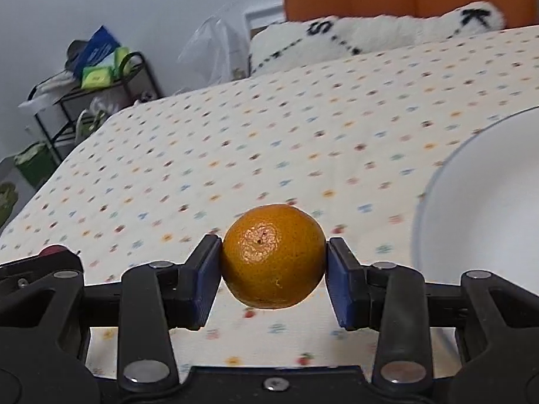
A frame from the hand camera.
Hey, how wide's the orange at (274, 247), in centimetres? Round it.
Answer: 3 cm.
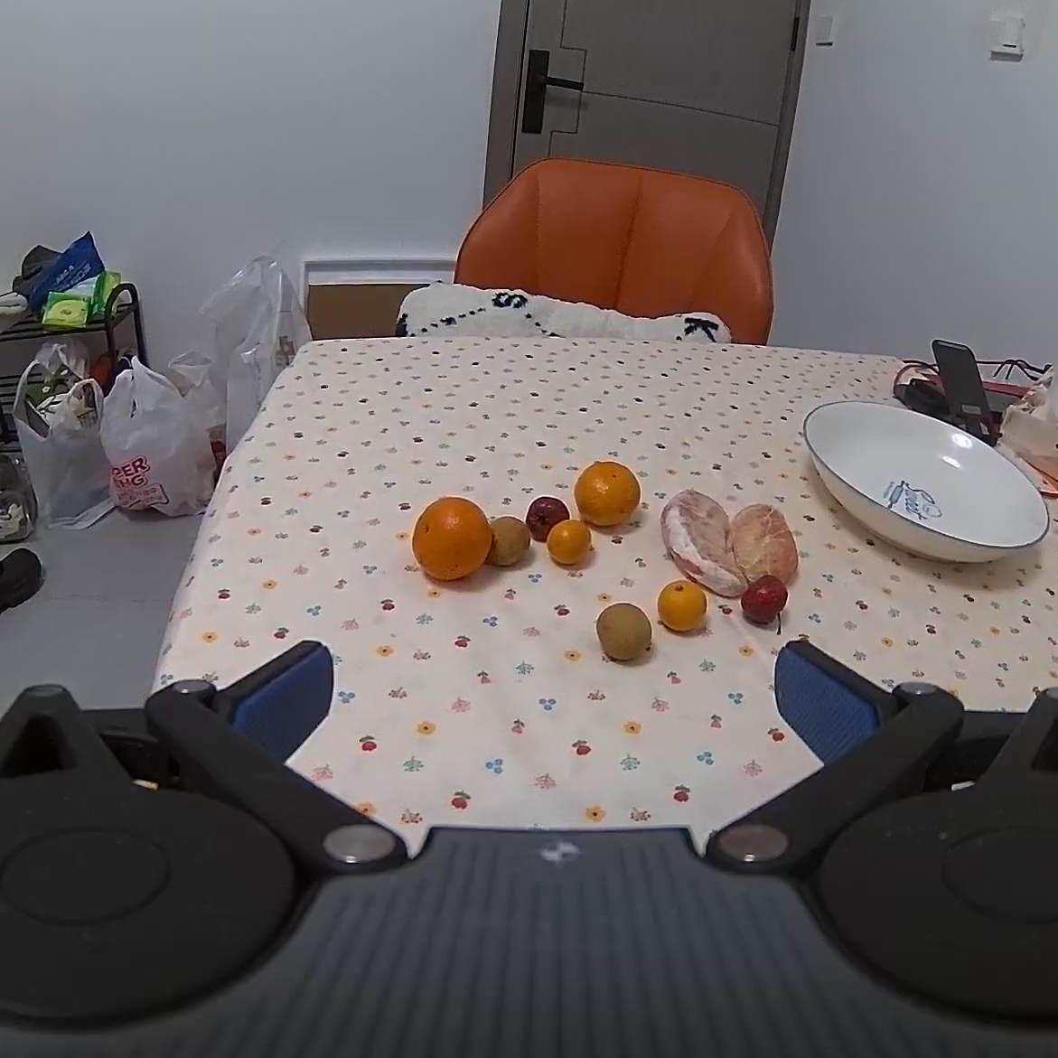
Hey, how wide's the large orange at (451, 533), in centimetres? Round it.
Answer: 4 cm.
